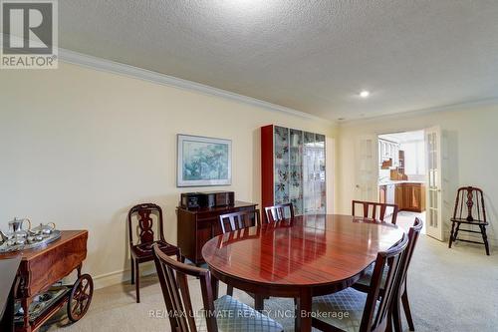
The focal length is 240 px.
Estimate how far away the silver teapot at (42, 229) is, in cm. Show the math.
Edges: (30, 230), (55, 228)
Real span ≈ 19.3 cm
Apparent span = √((55 - 30)² + (230 - 228)²) = 25 px
Distance = focal length · real span / apparent span = 240 · 19.3 / 25 = 185.3 cm
